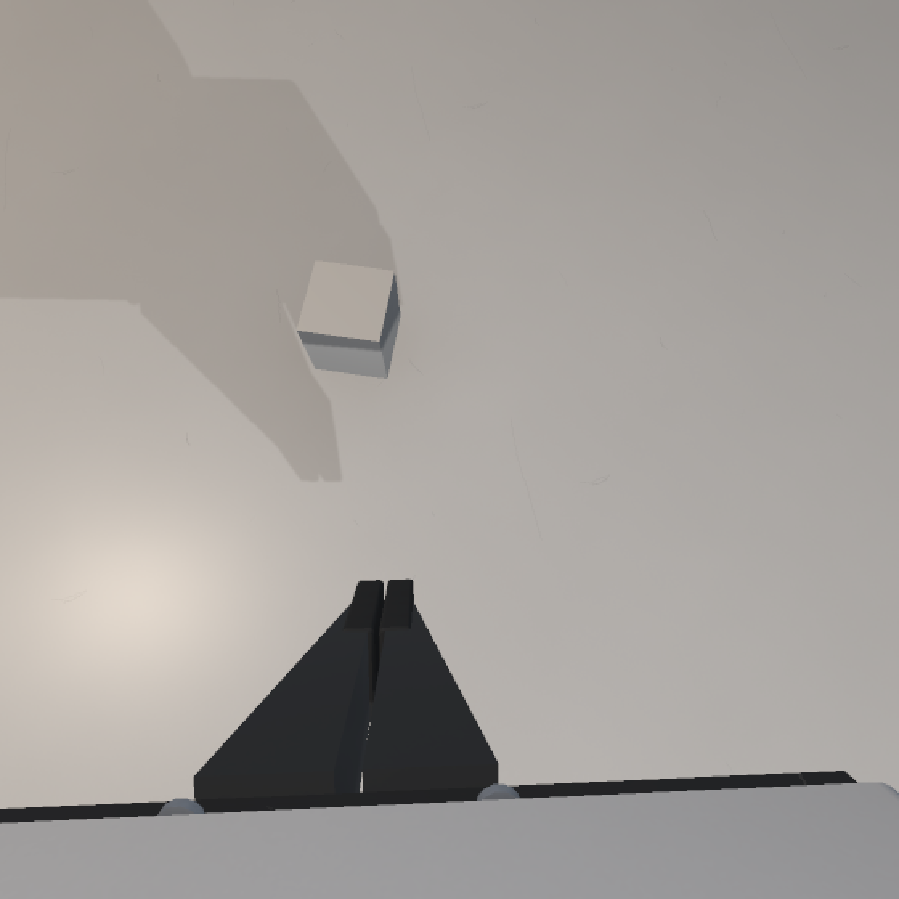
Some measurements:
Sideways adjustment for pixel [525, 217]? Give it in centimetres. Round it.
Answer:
Best guess: 5cm to the right.
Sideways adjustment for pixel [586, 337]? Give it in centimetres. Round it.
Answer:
Best guess: 7cm to the right.
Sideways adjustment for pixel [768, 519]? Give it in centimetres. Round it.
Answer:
Best guess: 12cm to the right.
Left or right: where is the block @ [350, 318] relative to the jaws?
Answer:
Left, that's it.
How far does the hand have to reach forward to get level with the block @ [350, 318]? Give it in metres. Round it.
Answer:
0.05m along the approach axis.
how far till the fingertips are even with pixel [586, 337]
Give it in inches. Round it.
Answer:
3in ahead.
